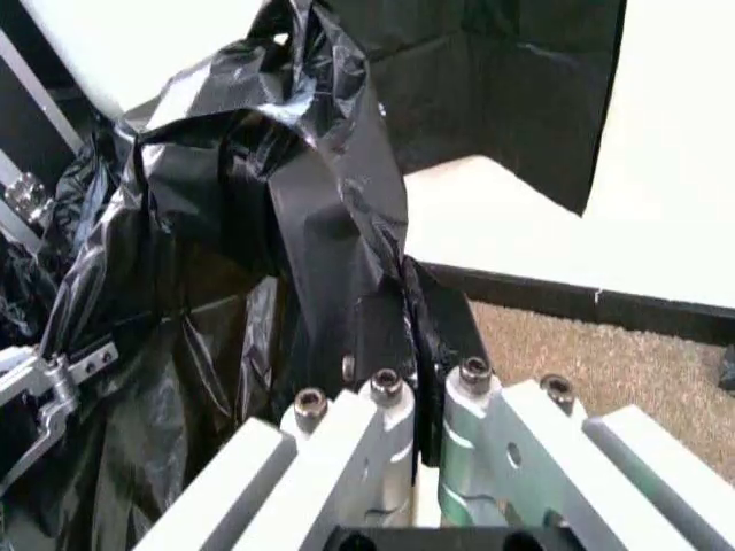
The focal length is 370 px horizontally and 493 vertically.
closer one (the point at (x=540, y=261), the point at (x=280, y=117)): The point at (x=280, y=117)
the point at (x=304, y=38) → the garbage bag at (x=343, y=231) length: 2.3 inches
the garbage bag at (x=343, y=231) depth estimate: 5.3 inches
